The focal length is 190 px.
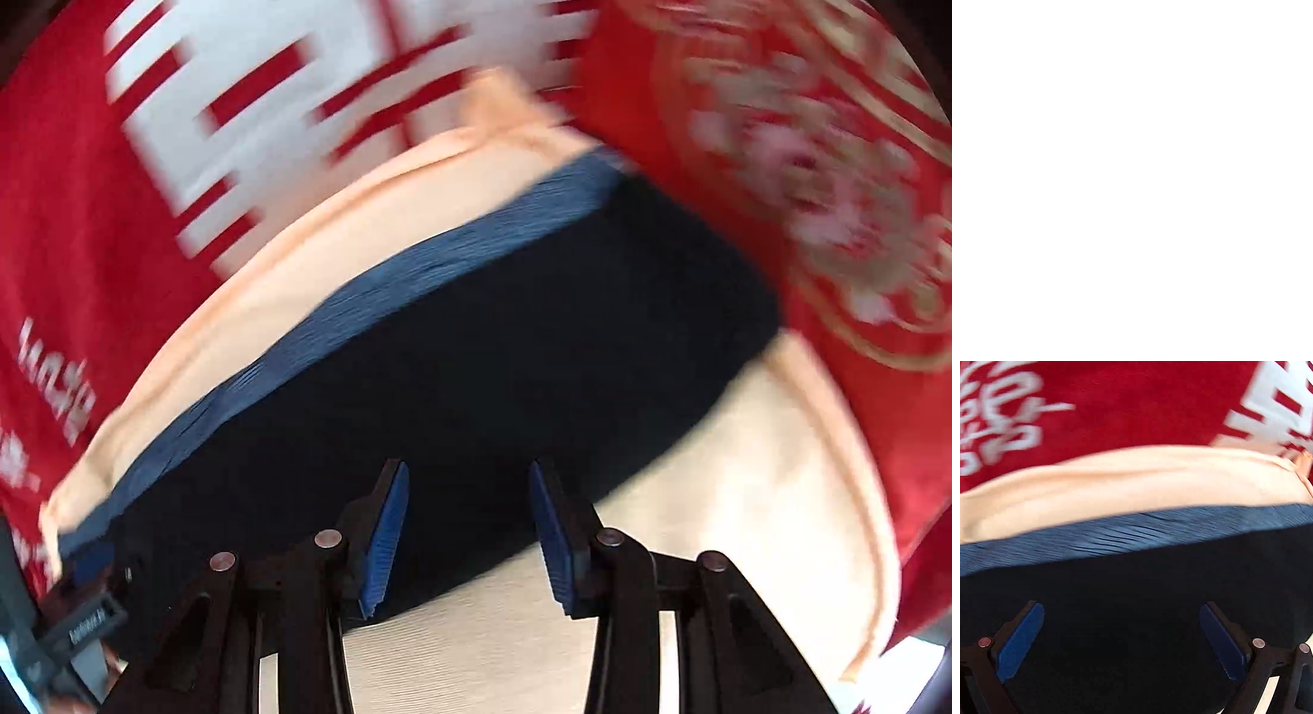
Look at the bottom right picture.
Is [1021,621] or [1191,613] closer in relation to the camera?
[1021,621]

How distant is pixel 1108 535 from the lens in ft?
0.647

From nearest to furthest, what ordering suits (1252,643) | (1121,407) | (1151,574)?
(1252,643)
(1121,407)
(1151,574)

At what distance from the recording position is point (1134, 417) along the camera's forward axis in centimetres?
15.0

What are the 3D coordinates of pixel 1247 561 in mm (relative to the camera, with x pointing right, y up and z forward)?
(139, -28, 205)

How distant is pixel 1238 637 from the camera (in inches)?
2.94

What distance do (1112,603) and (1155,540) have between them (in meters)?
0.080

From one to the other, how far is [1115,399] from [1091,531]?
134mm

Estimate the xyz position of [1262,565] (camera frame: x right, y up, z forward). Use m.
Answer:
(0.164, -0.033, 0.203)

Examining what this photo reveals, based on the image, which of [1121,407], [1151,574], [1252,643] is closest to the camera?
[1252,643]

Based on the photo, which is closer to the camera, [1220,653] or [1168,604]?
[1220,653]

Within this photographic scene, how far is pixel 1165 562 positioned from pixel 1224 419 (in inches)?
6.94

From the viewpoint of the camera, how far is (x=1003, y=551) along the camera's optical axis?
0.178 meters

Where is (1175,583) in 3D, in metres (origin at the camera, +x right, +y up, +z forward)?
(0.040, -0.047, 0.187)

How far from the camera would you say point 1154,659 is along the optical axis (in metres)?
0.149

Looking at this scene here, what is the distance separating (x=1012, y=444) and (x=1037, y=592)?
150 mm

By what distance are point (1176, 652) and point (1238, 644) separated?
0.335 feet

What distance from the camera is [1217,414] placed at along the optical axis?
0.519ft

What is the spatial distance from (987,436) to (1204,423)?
0.706ft

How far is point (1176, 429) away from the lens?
0.562ft

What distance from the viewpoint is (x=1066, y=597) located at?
0.172 metres

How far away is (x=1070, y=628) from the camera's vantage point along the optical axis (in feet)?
0.519

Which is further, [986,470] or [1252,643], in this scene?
[986,470]
